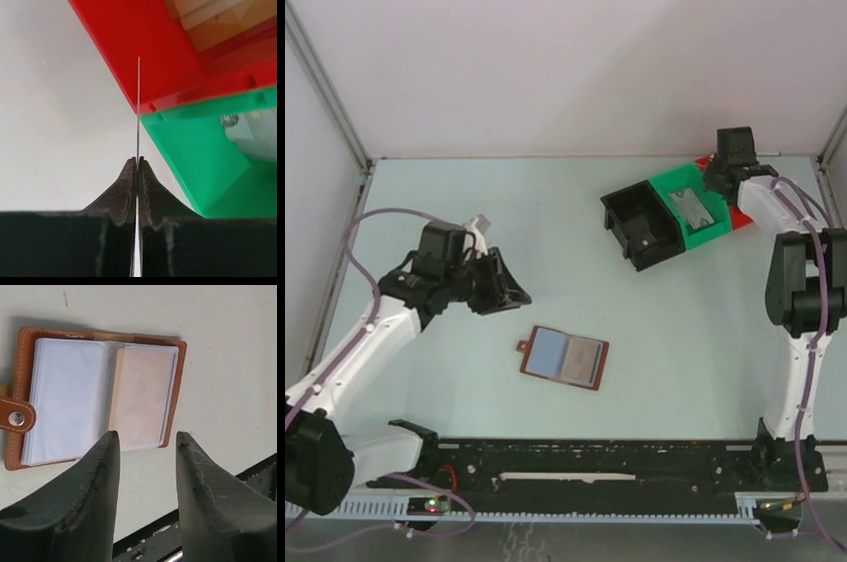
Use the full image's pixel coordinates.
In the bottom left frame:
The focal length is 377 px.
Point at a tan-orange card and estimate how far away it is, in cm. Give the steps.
Pixel: (143, 397)
Endpoints: (136, 449), (148, 345)
Apparent size = √((148 − 136)² + (449 − 345)²) = 105 px
Physical size ≈ 9.4 cm
Depth = focal length × physical size / apparent size = 377 × 9.4 / 105 = 33.8 cm
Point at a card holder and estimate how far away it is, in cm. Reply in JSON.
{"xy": [97, 397], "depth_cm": 29.6}
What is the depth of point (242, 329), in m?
0.402
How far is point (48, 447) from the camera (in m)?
0.281
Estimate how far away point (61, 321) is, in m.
0.271
